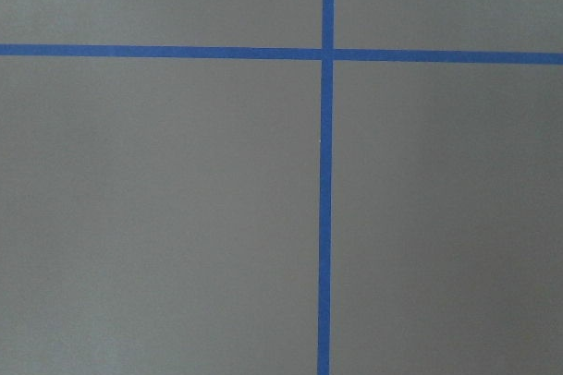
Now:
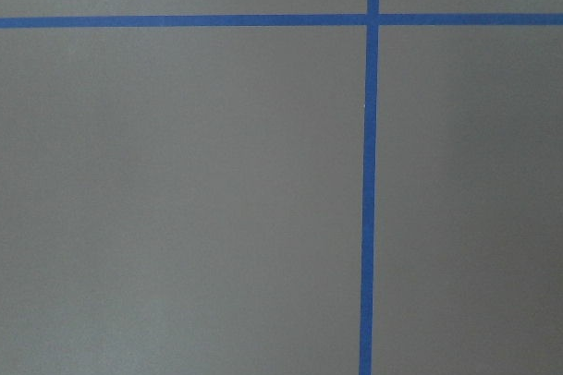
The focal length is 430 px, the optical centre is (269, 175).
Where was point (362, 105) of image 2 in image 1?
[317, 140]
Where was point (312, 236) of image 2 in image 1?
[267, 272]
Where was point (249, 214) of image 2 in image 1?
[203, 251]
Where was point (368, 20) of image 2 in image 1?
[323, 55]
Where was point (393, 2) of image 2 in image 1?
[347, 38]
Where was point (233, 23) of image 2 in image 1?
[186, 55]
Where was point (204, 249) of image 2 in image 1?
[157, 287]
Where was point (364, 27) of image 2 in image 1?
[319, 61]
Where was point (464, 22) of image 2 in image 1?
[416, 59]
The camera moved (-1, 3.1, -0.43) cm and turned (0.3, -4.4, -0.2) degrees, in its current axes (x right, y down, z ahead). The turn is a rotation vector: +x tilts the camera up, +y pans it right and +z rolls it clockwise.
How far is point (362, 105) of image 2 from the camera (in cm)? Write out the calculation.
Match in image 1: (317, 140)
Lens distortion: small
With the camera's turn undone = (317, 140) rotated by (-0.3, 4.4, 0.2) degrees = (351, 142)
Disparity in y = 142 - 105 = 37 px
Pixels from centre = 142 - 175 = -33 px
Depth = (focal length * move down - pixels from centre * move ahead) / disparity = (430 * 3.1 - (-33) * (-0.43)) / 37 = (1333 - 14.19) / 37 = 1318.81 / 37 = 35.6 cm
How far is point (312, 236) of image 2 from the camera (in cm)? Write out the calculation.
Match in image 1: (267, 272)
Lens distortion: small
With the camera's turn undone = (267, 272) rotated by (-0.3, 4.4, 0.2) degrees = (300, 275)
Disparity in y = 275 - 236 = 39 px
Pixels from centre = 275 - 175 = 100 px
Depth = (focal length * move down - pixels from centre * move ahead) / disparity = (430 * 3.1 - 100 * (-0.43)) / 39 = (1333 - (-43)) / 39 = 1376 / 39 = 35.3 cm
